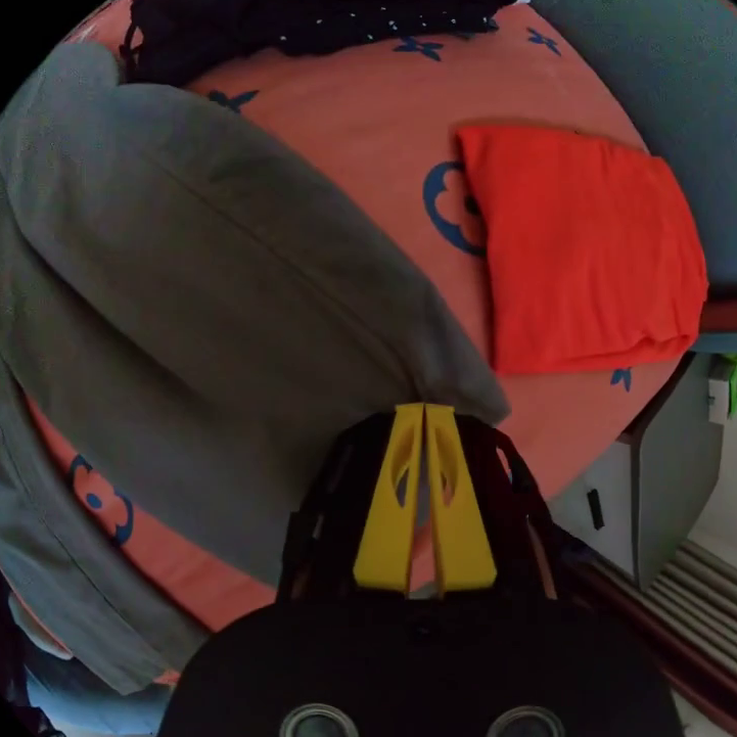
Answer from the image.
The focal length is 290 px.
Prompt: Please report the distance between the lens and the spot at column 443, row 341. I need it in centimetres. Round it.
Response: 17 cm

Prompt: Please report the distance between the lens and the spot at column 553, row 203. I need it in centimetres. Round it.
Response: 16 cm

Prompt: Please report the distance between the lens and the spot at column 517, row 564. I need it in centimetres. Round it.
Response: 5 cm

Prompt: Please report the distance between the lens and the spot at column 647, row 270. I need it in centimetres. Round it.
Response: 17 cm

